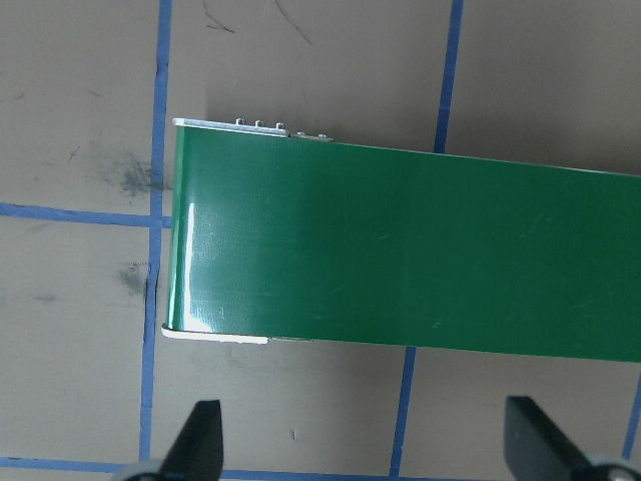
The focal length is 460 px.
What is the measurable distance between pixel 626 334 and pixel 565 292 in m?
0.066

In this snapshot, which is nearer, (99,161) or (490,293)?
(490,293)

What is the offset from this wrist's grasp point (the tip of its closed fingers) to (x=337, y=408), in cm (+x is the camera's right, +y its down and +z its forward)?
(0.0, 10.3, 28.4)

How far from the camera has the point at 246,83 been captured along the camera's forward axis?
0.393 meters

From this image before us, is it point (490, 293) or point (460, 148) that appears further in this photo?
point (460, 148)

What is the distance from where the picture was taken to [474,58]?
40.3cm

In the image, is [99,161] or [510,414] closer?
[510,414]

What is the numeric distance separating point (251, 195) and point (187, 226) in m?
0.052

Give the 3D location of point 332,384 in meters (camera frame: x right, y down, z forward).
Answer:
(0.007, 0.137, 0.440)

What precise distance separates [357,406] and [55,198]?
1.083 feet

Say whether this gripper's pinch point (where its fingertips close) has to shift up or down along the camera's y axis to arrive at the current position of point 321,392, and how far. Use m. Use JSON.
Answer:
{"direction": "down", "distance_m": 0.087}

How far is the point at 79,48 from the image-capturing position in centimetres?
37.9

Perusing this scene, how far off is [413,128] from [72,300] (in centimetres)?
33.8

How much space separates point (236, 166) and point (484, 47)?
0.242 meters

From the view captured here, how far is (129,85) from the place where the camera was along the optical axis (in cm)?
38.6

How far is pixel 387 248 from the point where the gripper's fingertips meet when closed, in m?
0.202

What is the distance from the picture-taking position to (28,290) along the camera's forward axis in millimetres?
406

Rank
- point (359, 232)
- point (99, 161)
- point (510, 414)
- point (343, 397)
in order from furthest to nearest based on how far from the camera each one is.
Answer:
1. point (343, 397)
2. point (99, 161)
3. point (359, 232)
4. point (510, 414)

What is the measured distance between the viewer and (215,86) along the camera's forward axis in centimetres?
39.1

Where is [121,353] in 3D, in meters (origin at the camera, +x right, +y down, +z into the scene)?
(-0.185, 0.103, 0.421)

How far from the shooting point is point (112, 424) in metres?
0.431

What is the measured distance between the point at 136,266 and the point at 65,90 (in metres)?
0.157

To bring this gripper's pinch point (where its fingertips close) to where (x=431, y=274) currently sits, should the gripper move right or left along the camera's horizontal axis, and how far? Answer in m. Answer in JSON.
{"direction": "right", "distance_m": 0.070}

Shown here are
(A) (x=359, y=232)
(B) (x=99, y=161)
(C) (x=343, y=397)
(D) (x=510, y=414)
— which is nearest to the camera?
(D) (x=510, y=414)

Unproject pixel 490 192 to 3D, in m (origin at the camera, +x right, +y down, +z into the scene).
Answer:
(0.125, -0.036, 0.351)

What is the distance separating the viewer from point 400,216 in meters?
0.349

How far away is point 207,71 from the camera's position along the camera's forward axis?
389mm
